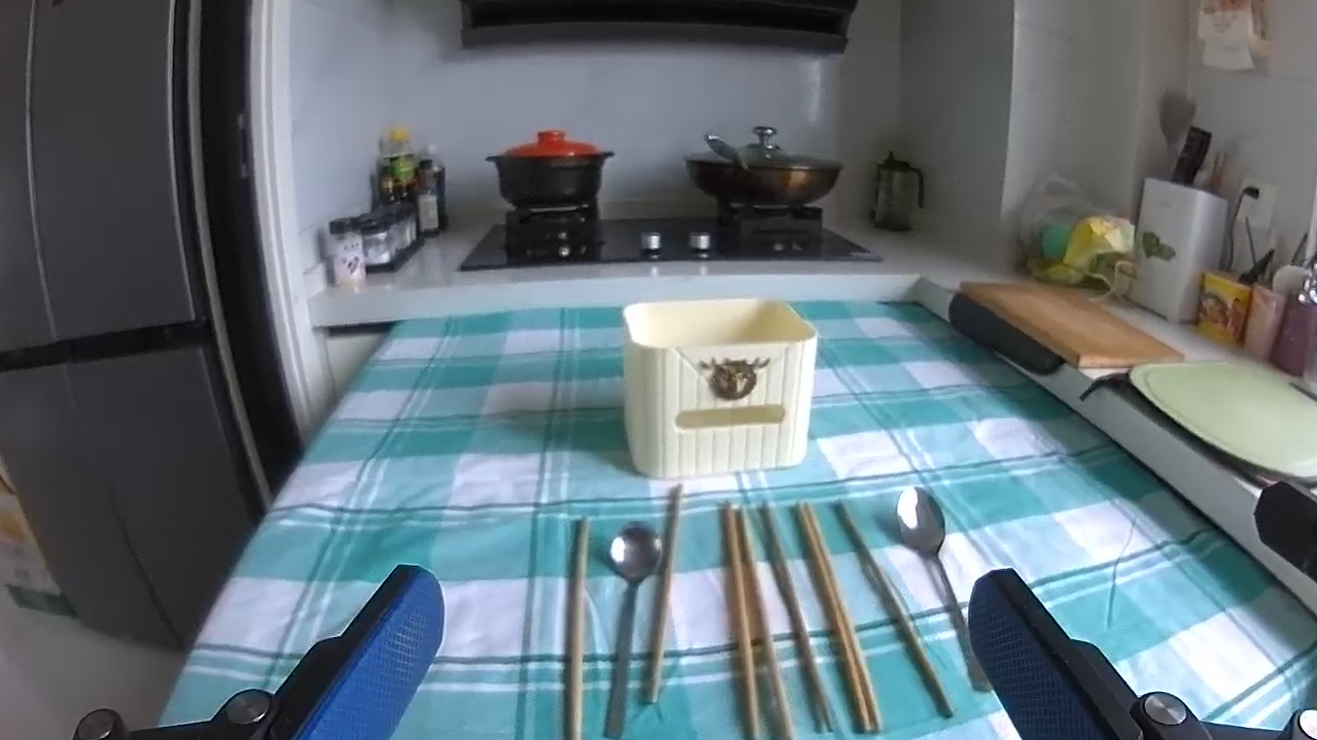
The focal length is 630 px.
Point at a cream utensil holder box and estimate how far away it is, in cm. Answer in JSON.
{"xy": [716, 374], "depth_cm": 52.3}
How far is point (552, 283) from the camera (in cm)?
94.0
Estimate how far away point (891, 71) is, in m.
1.436
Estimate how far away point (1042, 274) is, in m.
1.063
